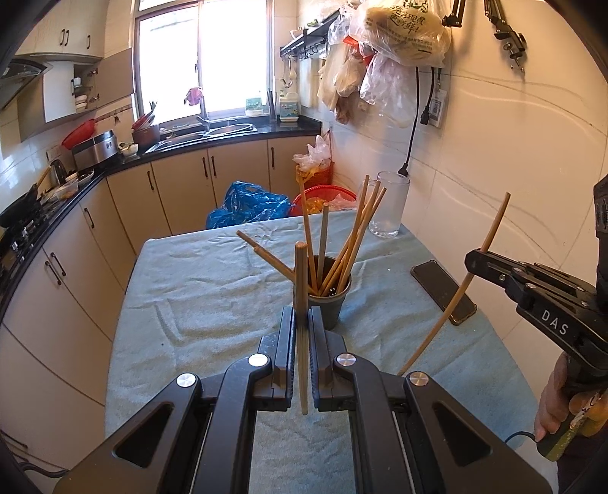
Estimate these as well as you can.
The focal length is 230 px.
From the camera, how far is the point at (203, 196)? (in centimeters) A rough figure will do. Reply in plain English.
In camera coordinates, the point at (203, 196) has a depth of 136 cm.
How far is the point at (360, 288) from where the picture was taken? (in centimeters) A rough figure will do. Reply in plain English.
The z-distance from the camera to the point at (360, 288) is 43 cm.
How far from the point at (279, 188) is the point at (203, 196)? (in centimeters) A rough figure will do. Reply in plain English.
The distance separating the point at (203, 196) and the point at (279, 188) is roughly 50 cm.
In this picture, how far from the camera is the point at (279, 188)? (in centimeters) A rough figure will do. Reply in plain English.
From the viewpoint of this photo, the point at (279, 188) is 150 cm away.
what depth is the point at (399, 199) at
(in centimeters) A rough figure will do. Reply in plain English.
The depth of the point at (399, 199) is 50 cm.
